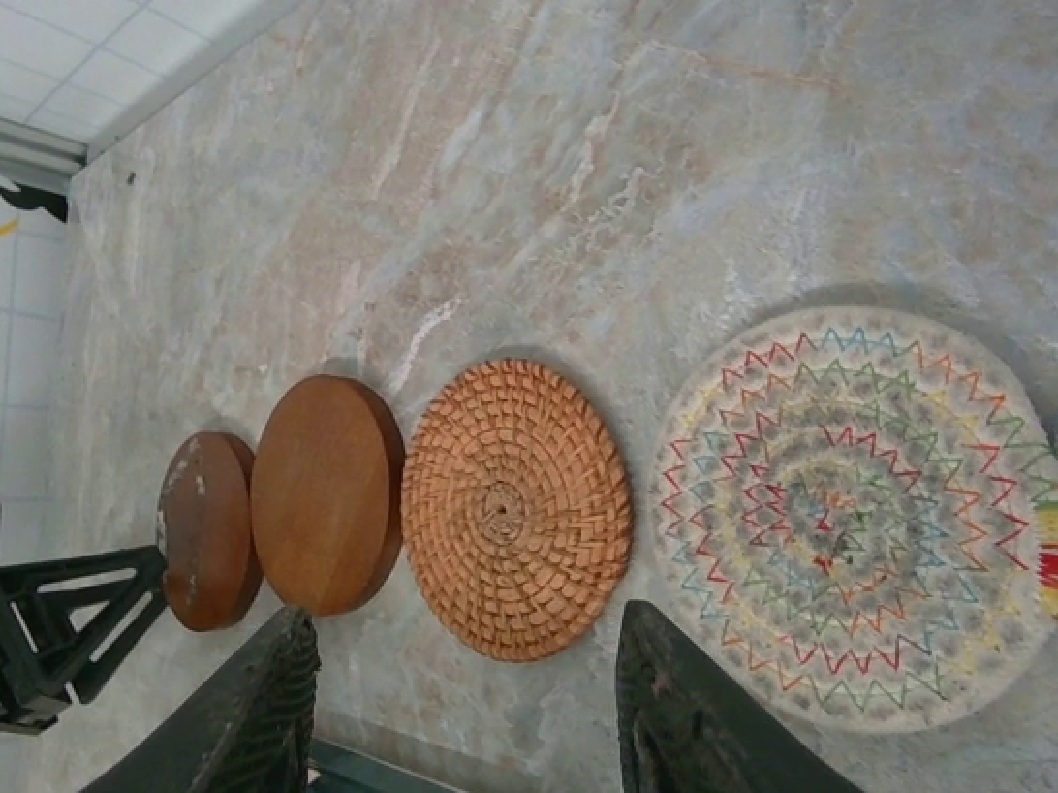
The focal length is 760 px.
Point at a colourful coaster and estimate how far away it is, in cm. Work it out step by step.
Position in the image: (859, 512)
Opposite edges: (856, 307), (856, 729)
Size in pixels = 729 - 307 = 422 px
Actual size ≈ 10.6 cm
Depth = focal length × actual size / size in pixels = 760 × 10.6 / 422 = 19.1 cm
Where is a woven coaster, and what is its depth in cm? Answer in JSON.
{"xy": [516, 507], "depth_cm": 27.2}
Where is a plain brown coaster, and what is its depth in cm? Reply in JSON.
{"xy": [326, 493], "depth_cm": 34.3}
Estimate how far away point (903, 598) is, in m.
0.18
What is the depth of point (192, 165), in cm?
51.0
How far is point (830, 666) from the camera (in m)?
0.19
